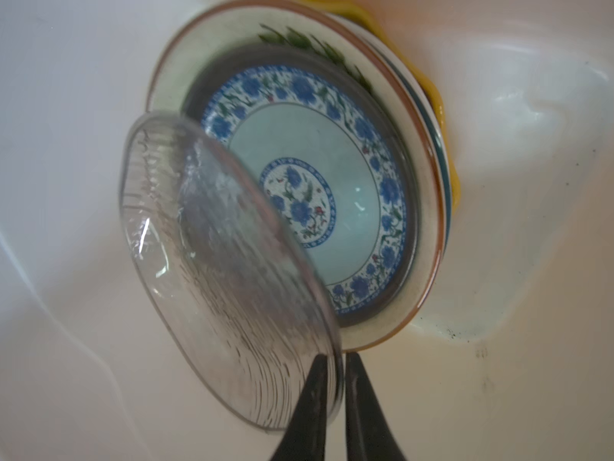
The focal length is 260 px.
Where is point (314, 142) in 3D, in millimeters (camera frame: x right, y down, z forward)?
(4, -40, 125)

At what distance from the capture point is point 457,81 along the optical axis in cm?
13.3

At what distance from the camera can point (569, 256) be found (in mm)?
136

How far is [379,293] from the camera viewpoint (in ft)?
0.463

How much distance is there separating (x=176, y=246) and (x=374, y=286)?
0.114m

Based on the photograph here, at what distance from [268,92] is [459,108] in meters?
0.105

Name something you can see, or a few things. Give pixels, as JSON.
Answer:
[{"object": "clear glass plate", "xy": [218, 279]}]

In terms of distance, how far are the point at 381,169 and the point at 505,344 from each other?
0.164 metres

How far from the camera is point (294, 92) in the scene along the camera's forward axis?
0.379 ft

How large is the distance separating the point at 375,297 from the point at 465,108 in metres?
0.112

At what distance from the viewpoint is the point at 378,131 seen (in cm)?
10.6

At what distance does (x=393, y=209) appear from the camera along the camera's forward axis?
0.395ft

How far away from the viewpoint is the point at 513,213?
143 millimetres

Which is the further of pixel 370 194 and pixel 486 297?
pixel 486 297

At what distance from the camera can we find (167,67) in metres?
0.127

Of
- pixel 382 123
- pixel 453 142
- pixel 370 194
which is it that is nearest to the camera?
pixel 382 123

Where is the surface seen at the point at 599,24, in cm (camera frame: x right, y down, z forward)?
(13.0, -8.5, 9.9)

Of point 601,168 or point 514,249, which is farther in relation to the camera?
point 514,249
